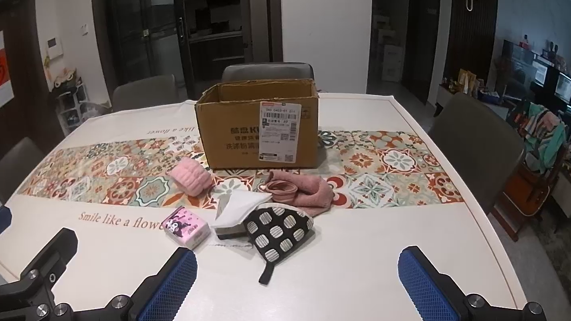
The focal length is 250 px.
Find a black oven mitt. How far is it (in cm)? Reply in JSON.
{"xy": [276, 228], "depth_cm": 34.6}
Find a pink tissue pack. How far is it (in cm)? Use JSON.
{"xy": [183, 225], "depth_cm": 35.8}
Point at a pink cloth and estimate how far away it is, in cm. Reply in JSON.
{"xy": [192, 176], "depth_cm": 42.1}
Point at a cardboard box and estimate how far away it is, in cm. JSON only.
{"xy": [227, 111], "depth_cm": 43.1}
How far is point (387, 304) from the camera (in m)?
0.278
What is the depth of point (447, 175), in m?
0.482
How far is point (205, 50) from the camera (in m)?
3.165
